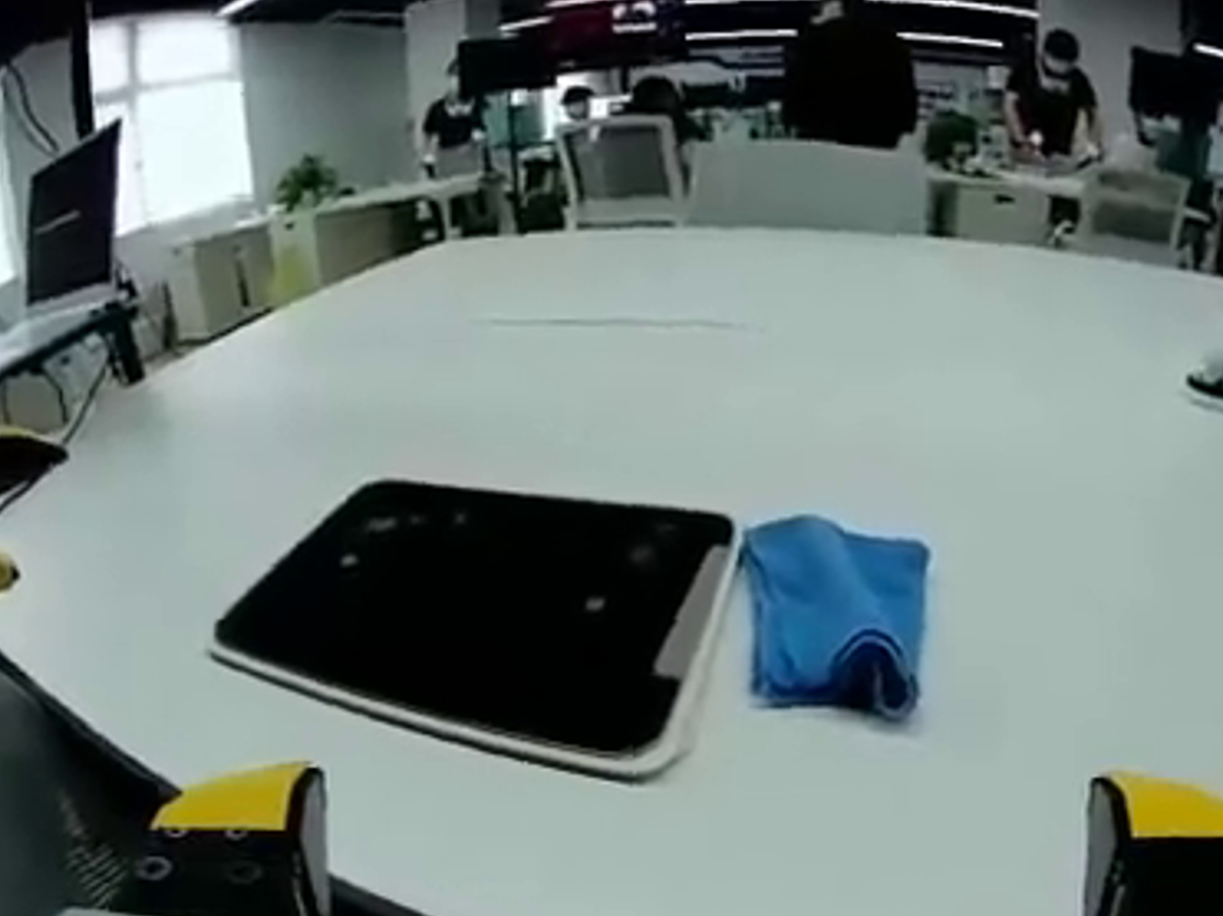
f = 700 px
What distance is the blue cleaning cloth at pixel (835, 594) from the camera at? Approx. 25.0 centimetres
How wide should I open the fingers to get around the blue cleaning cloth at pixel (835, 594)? Approx. 6.6 centimetres
